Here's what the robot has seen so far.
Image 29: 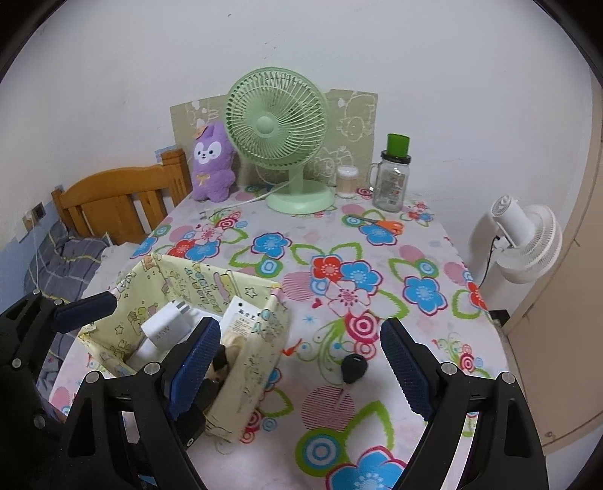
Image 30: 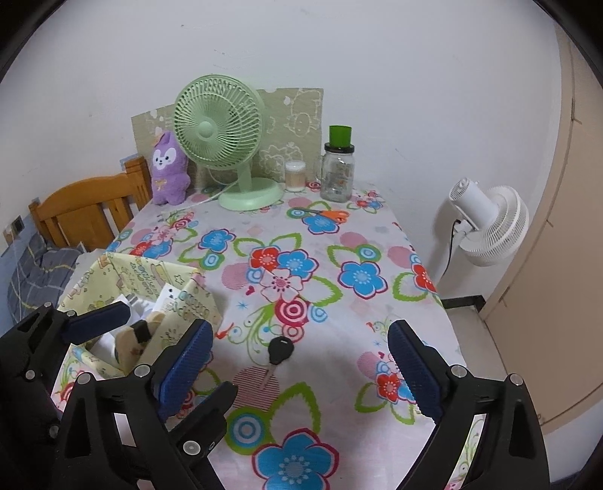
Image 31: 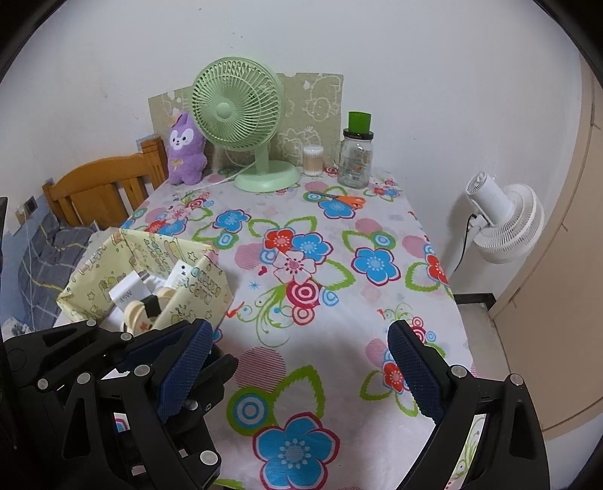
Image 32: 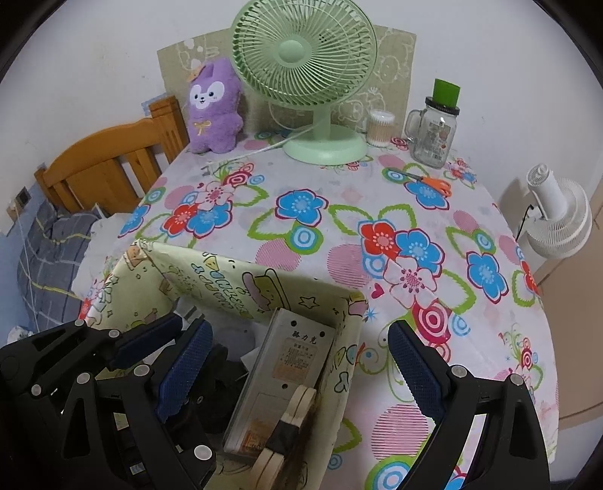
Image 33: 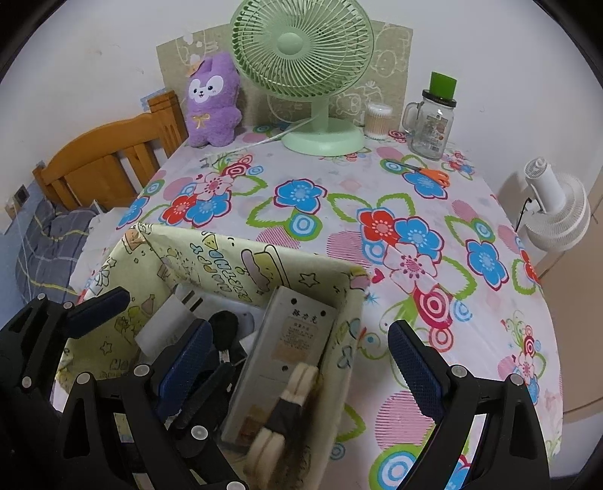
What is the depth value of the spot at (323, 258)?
approx. 13.8 centimeters

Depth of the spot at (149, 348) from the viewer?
approx. 14.8 centimeters

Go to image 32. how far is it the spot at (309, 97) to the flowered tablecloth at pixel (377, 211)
approx. 20.0 centimeters

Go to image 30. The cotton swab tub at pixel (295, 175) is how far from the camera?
approx. 58.6 centimeters

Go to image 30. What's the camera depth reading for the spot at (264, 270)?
approx. 37.3 centimeters

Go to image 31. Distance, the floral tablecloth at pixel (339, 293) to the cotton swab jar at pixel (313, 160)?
approx. 39.8 centimeters

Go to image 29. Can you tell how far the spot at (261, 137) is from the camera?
approx. 38.5 centimeters

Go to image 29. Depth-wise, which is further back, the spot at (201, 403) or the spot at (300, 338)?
the spot at (300, 338)

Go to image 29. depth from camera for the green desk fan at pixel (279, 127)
approx. 36.8 centimeters

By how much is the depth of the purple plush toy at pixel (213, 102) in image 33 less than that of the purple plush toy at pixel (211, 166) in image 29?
16.4 centimeters

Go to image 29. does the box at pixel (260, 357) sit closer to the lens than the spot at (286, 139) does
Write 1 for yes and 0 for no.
1

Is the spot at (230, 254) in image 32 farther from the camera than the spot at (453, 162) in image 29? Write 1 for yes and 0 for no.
0

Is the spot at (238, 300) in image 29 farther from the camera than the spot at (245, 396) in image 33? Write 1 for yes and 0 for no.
1

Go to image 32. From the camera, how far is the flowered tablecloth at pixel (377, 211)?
approx. 31.8 centimeters

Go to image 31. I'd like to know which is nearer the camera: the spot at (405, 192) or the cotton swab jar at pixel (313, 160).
the cotton swab jar at pixel (313, 160)

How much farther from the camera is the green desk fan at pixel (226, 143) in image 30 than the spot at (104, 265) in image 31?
14.1 centimeters

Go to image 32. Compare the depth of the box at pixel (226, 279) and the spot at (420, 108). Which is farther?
the spot at (420, 108)

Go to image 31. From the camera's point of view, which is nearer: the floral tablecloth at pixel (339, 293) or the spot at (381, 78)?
the floral tablecloth at pixel (339, 293)

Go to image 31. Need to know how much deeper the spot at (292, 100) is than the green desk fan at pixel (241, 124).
approx. 13.6 centimeters

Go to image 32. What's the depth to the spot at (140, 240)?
approx. 16.7 centimeters

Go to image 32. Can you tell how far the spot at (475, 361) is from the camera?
approx. 17.9 centimeters

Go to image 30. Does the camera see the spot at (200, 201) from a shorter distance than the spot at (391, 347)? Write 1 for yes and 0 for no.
0

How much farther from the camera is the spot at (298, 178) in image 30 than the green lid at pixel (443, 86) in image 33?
32.0 centimeters

